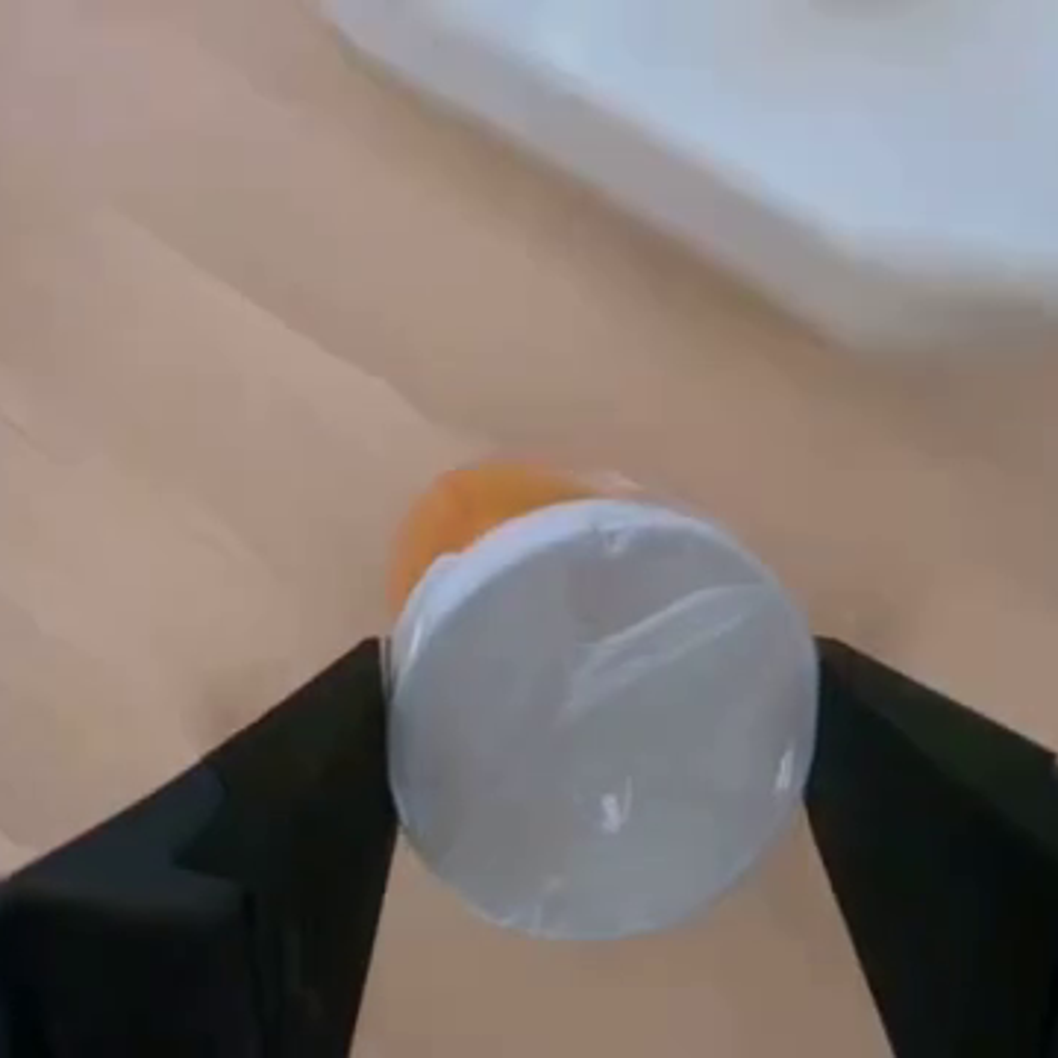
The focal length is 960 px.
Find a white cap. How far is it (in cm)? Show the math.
Location: (601, 645)
Edge pixels: (602, 501), (602, 936)
Apparent size = 936 − 501 = 435 px
True size ≈ 4.3 cm
Distance from the camera = focal length × true size ÷ apparent size = 960 × 4.3 ÷ 435 = 9.5 cm
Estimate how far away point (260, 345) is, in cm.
23.1
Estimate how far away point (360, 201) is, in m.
0.232
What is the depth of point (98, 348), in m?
0.233
